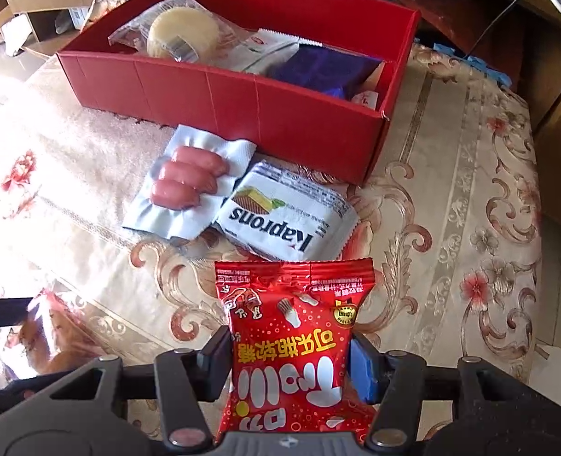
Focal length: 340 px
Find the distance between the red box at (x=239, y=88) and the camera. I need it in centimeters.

I'd say 20.1 centimeters.

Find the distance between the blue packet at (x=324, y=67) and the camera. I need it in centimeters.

I'd say 25.5 centimeters.

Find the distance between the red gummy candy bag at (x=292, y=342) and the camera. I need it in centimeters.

I'd say 12.9 centimeters.

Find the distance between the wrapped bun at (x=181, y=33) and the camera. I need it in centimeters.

I'd say 23.0 centimeters.

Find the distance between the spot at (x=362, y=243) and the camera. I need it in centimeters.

I'd say 21.7 centimeters.

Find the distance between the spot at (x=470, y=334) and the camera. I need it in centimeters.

I'd say 18.7 centimeters.

